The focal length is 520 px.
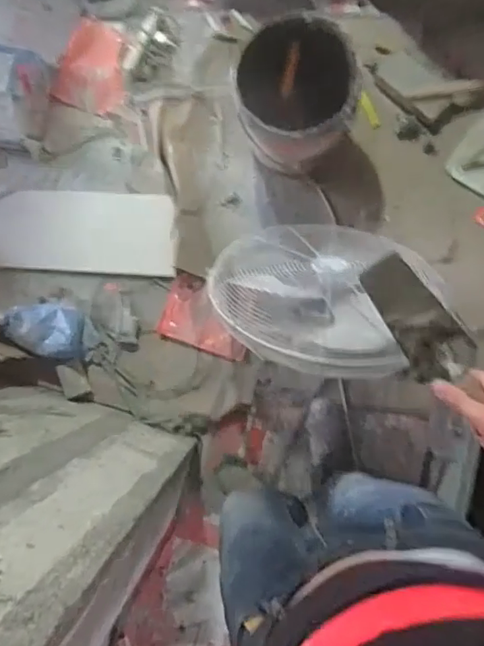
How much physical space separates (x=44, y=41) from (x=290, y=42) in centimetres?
82.7

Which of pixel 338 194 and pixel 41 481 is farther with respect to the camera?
pixel 338 194

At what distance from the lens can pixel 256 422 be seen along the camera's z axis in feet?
5.208

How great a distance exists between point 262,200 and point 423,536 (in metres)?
1.159

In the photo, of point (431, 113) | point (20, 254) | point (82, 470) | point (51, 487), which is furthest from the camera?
point (20, 254)

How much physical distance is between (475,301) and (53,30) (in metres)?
1.561

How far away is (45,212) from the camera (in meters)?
1.750

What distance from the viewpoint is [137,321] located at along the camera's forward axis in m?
1.587

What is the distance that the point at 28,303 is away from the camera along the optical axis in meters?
1.638

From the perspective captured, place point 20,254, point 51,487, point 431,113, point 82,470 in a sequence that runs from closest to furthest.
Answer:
1. point 51,487
2. point 82,470
3. point 431,113
4. point 20,254

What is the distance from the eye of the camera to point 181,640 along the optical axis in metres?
1.571

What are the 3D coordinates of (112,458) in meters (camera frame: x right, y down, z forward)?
(-0.281, 0.290, 1.143)

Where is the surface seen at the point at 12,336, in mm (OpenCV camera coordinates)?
(-681, 39, 1538)

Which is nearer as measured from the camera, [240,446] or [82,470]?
[82,470]

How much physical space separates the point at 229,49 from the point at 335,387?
1048 mm

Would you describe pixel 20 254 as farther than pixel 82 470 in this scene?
Yes

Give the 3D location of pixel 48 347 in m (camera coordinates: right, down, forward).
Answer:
(-0.576, 0.070, 1.543)

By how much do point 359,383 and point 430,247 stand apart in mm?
462

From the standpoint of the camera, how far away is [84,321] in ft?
5.188

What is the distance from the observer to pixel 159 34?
1.593m

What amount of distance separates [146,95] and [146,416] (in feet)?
3.234

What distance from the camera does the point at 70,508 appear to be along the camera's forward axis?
2.819 ft

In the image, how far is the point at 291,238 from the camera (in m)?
1.334
